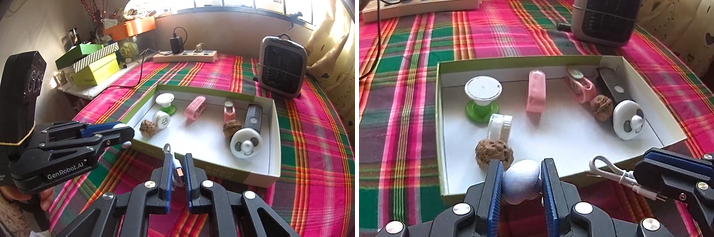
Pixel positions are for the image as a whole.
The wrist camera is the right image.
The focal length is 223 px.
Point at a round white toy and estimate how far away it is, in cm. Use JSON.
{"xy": [627, 120], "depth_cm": 21.5}
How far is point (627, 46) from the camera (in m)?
0.40
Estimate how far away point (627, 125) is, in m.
0.21
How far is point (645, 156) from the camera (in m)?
0.13
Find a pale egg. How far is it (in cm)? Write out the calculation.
Position in the image: (521, 179)
Edges: (519, 160), (523, 201)
Apparent span = sqrt((523 - 519)^2 + (201 - 160)^2) = 41 px
Physical span ≈ 2.1 cm
Depth = focal length * physical span / apparent span = 223 * 2.1 / 41 = 11.4 cm
